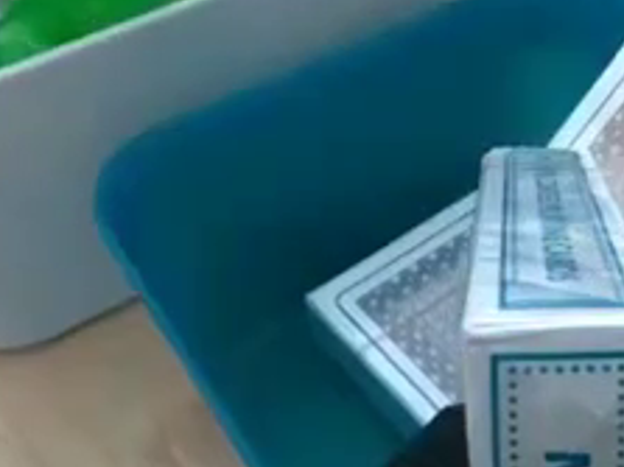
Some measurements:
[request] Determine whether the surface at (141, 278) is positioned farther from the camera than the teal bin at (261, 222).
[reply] nope
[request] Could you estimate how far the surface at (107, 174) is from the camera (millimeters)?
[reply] 183
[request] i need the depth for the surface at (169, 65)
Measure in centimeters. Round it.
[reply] 19
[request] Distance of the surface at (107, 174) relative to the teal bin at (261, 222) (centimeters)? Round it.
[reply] 4
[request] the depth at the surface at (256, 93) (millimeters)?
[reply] 198
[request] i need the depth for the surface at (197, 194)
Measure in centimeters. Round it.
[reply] 20
